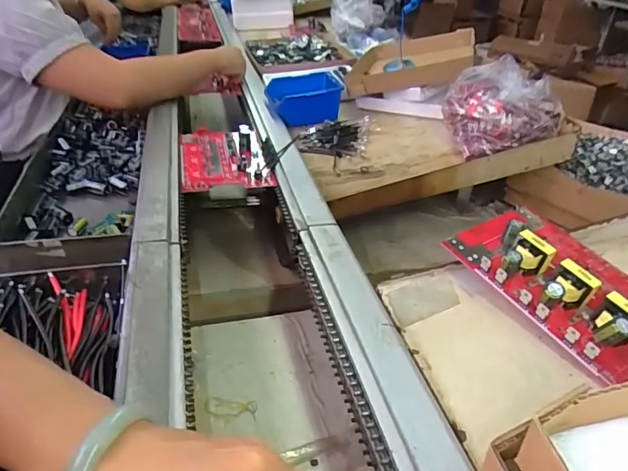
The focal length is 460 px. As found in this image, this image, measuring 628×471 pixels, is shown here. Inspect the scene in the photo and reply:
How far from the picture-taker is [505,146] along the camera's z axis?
692 mm

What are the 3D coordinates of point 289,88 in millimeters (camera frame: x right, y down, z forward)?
(-46, -273, 856)

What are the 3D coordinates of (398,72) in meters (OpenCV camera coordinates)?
(0.156, -0.300, 0.852)

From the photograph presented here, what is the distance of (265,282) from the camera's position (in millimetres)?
633

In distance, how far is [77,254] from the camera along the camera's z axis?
52.6 cm

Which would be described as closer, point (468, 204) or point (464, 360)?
point (464, 360)

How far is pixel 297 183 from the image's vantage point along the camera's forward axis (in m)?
0.640

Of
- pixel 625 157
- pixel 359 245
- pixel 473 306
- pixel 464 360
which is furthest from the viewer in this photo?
pixel 625 157

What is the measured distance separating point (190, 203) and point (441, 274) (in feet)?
1.444

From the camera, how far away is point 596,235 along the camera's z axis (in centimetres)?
50.8

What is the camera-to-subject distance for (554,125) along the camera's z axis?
70.1 centimetres

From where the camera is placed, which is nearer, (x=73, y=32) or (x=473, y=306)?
(x=473, y=306)

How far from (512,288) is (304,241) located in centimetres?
22.1

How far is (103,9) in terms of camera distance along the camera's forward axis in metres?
1.196

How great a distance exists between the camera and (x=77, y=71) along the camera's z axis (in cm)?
82.7

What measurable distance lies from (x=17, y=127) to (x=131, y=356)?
0.746 metres

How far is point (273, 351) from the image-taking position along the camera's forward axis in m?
0.525

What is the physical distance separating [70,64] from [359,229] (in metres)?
0.584

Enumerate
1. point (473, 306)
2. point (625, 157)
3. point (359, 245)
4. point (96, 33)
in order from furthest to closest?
point (96, 33), point (625, 157), point (359, 245), point (473, 306)

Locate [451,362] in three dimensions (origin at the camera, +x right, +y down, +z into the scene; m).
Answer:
(0.114, 0.105, 0.384)

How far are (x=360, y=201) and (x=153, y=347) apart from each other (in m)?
0.369

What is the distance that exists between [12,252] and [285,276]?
324mm

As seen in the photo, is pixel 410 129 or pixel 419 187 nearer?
pixel 419 187
